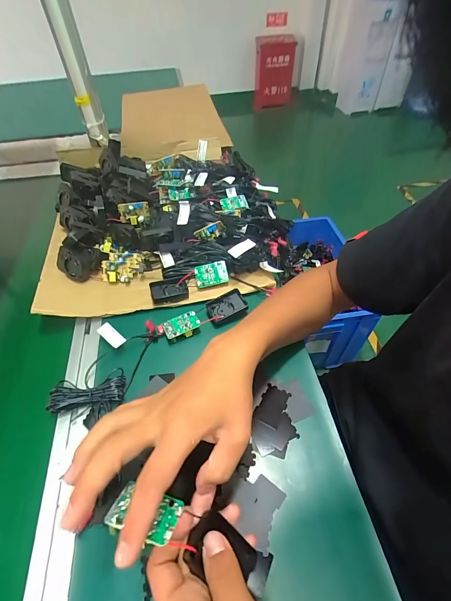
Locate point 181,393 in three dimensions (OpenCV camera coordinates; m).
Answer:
(-0.039, 0.083, 0.270)

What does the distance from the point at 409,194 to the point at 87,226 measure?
2.130 metres

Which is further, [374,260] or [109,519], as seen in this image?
[374,260]

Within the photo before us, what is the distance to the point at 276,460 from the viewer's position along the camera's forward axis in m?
0.346

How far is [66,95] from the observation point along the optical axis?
2.528 ft

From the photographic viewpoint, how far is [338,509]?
31.8 cm

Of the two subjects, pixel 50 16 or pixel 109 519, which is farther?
pixel 50 16

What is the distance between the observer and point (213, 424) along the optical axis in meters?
0.253

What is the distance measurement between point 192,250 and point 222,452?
1.150 feet

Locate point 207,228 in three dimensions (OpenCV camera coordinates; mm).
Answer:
(-30, -123, 522)

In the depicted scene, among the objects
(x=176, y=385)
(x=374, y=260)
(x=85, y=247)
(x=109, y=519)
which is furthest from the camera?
(x=85, y=247)

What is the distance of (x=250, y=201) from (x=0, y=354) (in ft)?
3.283

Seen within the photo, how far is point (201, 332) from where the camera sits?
0.459 m

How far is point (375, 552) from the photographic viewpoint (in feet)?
0.988

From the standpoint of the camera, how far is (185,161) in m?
0.641

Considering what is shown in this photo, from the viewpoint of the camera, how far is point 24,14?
56.3cm

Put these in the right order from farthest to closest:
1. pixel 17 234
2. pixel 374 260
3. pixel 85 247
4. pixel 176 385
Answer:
pixel 17 234 → pixel 85 247 → pixel 374 260 → pixel 176 385

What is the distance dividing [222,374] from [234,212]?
33.8 centimetres

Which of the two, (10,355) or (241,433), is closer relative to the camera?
(241,433)

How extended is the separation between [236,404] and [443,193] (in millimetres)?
273

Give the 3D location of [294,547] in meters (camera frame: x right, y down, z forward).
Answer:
(0.068, 0.244, 0.297)

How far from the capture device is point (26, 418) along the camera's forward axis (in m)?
1.108

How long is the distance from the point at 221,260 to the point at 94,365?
248 mm
